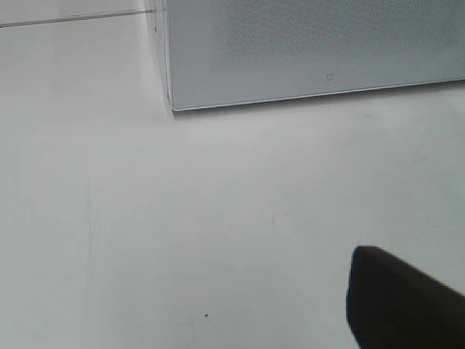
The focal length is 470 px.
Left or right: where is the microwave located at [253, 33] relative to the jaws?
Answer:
Right.
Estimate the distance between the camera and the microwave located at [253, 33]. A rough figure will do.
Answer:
The depth is 18 inches.
